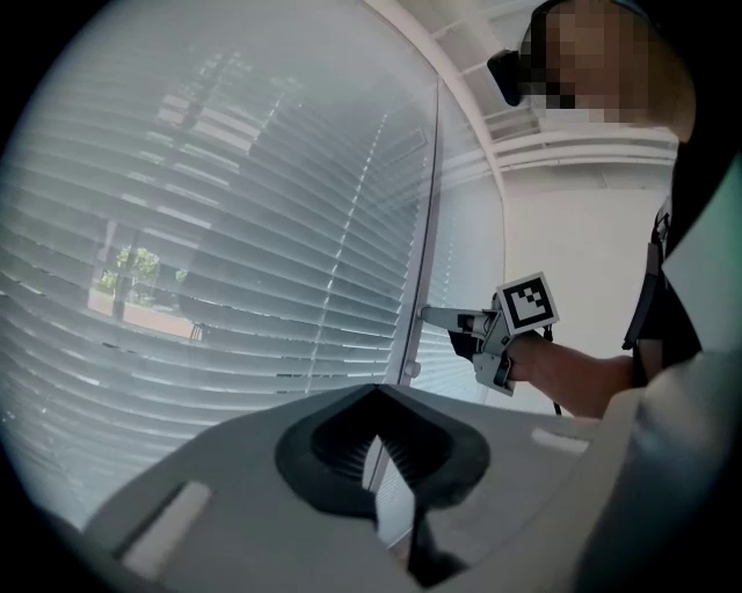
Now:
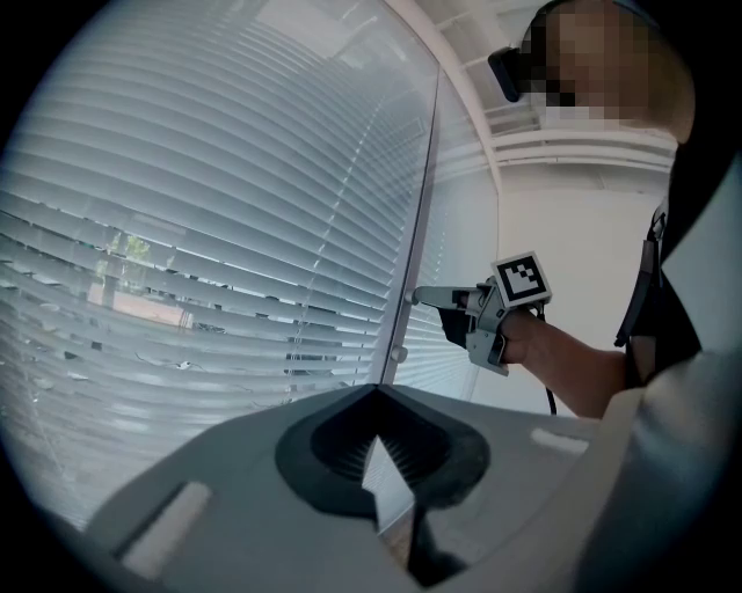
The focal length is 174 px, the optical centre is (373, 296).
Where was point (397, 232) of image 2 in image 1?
[405, 246]
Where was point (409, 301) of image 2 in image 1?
[420, 317]
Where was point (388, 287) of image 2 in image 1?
[400, 303]
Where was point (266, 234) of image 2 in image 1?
[276, 253]
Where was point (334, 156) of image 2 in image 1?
[341, 172]
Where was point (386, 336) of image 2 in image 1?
[399, 351]
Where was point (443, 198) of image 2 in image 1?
[449, 208]
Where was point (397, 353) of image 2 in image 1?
[410, 369]
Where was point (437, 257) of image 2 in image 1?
[446, 268]
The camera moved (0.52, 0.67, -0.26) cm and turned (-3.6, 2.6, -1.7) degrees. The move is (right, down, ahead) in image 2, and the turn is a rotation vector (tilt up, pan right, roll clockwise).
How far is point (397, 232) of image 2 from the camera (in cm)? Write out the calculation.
In image 1: (405, 246)
Lens distortion: small
Without the rotation = (405, 246) rotated by (3.6, -2.6, 1.7) degrees = (399, 235)
Shift in y = 235 - 232 = 3 px, too small to triangulate
Depth by eye: about 32.4 cm
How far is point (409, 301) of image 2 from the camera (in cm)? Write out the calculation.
In image 1: (420, 317)
Lens distortion: small
Without the rotation = (420, 317) rotated by (3.6, -2.6, 1.7) degrees = (411, 307)
Shift in y = 307 - 301 = 6 px, too small to triangulate
Depth by eye: about 31.7 cm
